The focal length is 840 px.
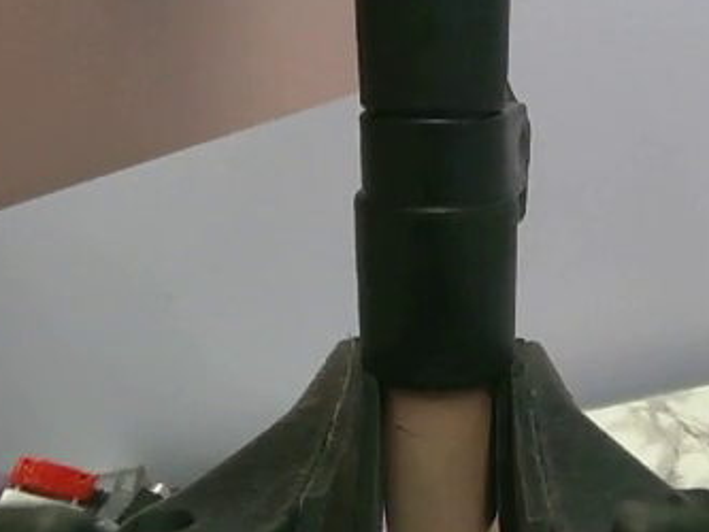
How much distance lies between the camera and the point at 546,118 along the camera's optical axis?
0.74 m

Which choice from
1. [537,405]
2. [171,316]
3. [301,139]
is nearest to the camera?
[537,405]

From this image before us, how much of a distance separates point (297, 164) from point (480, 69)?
2.107 feet

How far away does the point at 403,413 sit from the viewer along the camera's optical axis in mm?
124

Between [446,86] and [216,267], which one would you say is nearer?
[446,86]

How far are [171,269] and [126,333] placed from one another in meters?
0.07

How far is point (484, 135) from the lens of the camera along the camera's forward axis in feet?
0.36

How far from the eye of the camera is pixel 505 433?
0.12 metres

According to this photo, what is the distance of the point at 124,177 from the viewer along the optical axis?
743 millimetres

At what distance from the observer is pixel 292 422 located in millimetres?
106

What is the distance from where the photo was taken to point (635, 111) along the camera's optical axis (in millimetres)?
743

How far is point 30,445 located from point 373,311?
792 millimetres

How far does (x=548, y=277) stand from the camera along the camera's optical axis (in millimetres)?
795

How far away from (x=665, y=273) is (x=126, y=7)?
0.74 metres

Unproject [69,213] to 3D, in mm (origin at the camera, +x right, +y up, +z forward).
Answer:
(-239, 45, 752)

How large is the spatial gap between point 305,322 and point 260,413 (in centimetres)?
10.5

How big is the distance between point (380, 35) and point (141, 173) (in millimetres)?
659

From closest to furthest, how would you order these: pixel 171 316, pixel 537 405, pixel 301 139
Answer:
pixel 537 405, pixel 301 139, pixel 171 316

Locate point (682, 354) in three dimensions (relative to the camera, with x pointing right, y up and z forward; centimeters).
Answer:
(34.1, -9.3, 83.2)

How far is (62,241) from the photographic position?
29.96 inches

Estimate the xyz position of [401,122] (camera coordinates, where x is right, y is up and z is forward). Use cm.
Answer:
(0.6, 1.9, 11.1)

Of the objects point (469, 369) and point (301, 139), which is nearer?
point (469, 369)

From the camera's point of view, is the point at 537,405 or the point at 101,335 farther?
the point at 101,335
